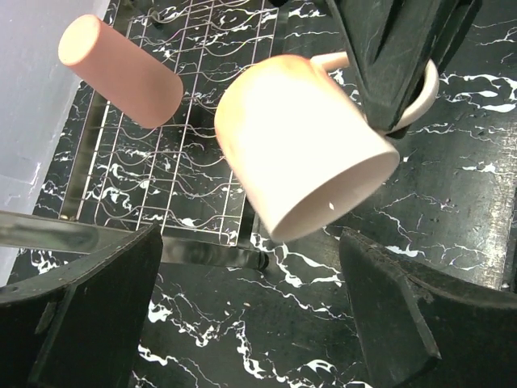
Q1. Sweeping across the picture rightward, which of the mug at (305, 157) or the tan cup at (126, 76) gets touched first?
A1. the tan cup

Q2. If this photo were rotated 90 degrees clockwise, would the tan cup be below or above the mug?
A2. above

Q3. A gripper starting at the camera moves straight at a fixed speed. Which of the tan cup or the mug takes more time to reach?
A3. the tan cup

Q4. Suppose the image is rotated 180 degrees. Which of the tan cup or the mug would end up nearer the bottom edge?
A4. the tan cup

